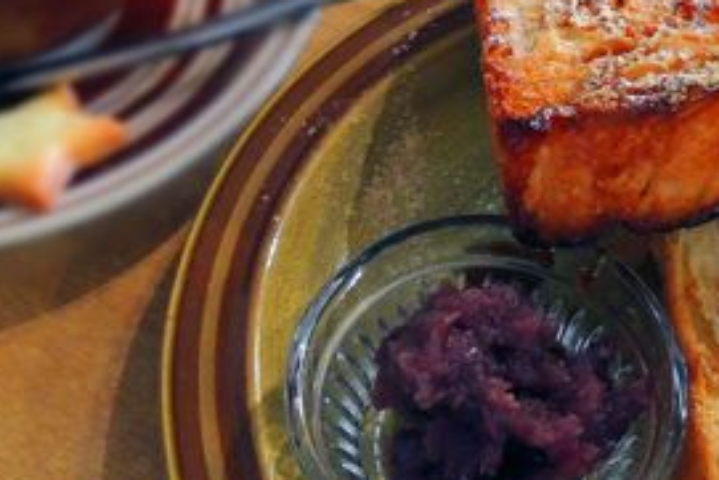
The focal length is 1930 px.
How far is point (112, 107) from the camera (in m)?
0.435
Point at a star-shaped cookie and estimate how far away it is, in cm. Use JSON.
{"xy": [25, 152], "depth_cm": 42.1}
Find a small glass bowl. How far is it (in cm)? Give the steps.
Pixel: (362, 428)
Edges: (293, 375), (680, 422)
Apparent size = sqrt((680 - 293)^2 + (422 - 375)^2) = 390 px
Physical size: about 7.9 cm
Depth = focal length * physical size / apparent size = 1930 * 7.9 / 390 = 39.1 cm
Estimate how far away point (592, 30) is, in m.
0.400
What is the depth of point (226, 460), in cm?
37.3
